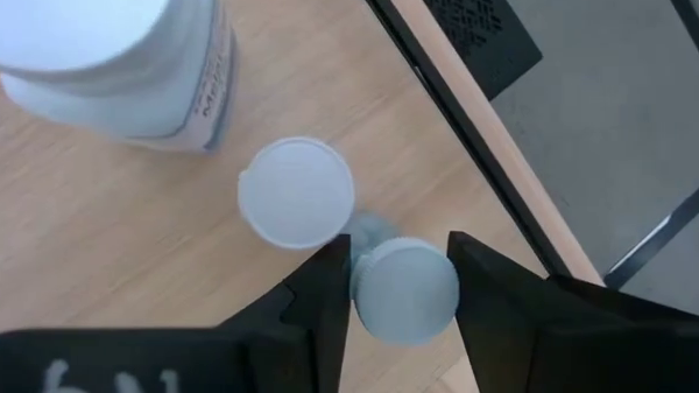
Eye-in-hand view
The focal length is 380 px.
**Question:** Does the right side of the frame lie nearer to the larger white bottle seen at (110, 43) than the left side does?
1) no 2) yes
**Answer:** 1) no

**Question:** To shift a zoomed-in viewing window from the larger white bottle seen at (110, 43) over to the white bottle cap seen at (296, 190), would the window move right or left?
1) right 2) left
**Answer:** 1) right

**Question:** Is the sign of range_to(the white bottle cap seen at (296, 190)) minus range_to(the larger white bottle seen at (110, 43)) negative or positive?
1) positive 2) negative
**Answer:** 1) positive

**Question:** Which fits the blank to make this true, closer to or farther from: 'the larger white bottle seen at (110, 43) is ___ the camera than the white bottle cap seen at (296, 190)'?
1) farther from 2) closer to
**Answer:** 2) closer to

